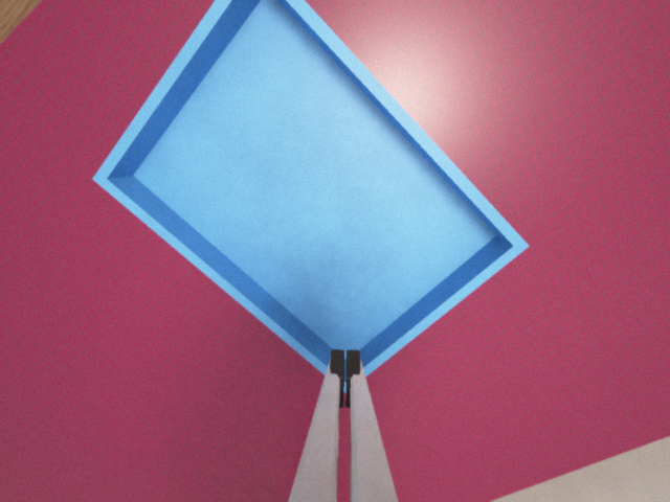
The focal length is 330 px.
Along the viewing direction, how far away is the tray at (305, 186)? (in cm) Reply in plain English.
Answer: The distance between the lens and the tray at (305, 186) is 26.9 cm.
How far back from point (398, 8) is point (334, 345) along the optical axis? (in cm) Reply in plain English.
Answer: The depth gap between point (398, 8) and the farther point (334, 345) is 8.2 cm.
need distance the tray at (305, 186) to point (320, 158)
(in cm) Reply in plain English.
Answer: The estimated distance from point (320, 158) to the tray at (305, 186) is 2.6 cm.
